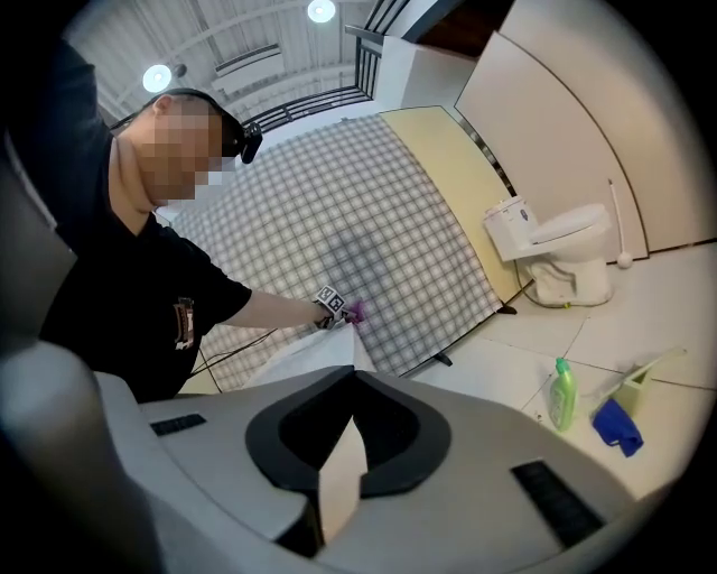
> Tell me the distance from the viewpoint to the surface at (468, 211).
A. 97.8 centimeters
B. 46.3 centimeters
A.
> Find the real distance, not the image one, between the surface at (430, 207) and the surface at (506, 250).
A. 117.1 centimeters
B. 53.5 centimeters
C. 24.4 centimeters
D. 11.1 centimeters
B.
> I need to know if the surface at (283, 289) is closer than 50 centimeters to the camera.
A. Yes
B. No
B.
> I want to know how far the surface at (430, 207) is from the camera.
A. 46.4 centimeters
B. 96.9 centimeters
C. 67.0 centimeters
B.
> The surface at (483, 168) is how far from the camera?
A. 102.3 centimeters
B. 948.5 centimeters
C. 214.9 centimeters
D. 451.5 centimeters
A.
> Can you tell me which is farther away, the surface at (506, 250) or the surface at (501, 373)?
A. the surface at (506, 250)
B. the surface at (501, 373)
A.
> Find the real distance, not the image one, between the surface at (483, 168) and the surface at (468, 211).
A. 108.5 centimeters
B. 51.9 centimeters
B.
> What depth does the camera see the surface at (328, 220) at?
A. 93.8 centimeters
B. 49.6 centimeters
A.
